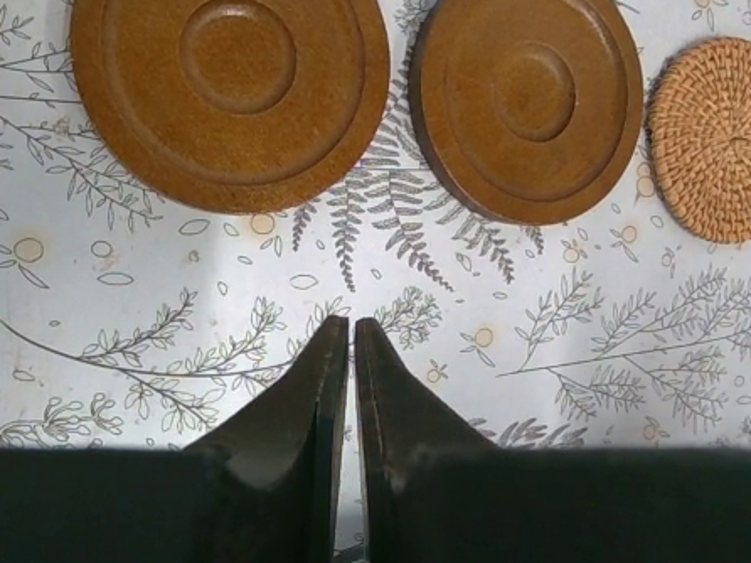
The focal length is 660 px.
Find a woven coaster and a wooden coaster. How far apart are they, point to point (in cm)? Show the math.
Woven coaster: at (724, 120), depth ~ 31.1 cm
Wooden coaster: at (231, 54), depth ~ 22.5 cm
Gap in the image plane ~ 21.9 cm
Depth gap = 31.1 - 22.5 = 8.6 cm
Total distance = sqrt(gap in the image plane**2 + depth gap**2) = sqrt(21.9**2 + 8.6**2) = 23.5 cm
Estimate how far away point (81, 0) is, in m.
0.203
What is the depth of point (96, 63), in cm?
20.5
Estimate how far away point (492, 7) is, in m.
0.259
